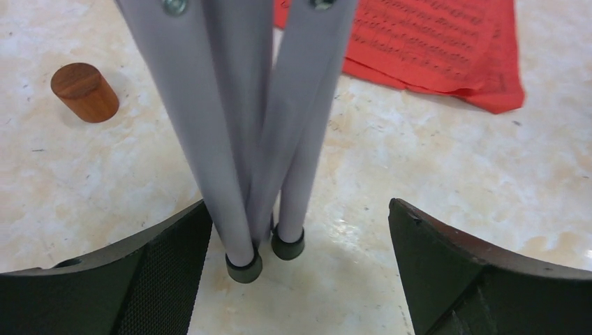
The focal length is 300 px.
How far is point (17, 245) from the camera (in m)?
0.176
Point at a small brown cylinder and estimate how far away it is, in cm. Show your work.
Position in the image: (81, 87)
Edge pixels: (69, 108), (102, 76)
Size in the image = √((102 - 69)² + (108 - 76)²) = 46 px
Real size ≈ 3.0 cm
Distance from the camera = focal length × real size / size in the image = 300 × 3.0 / 46 = 19.6 cm
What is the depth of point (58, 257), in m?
0.176
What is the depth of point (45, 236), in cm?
18.0
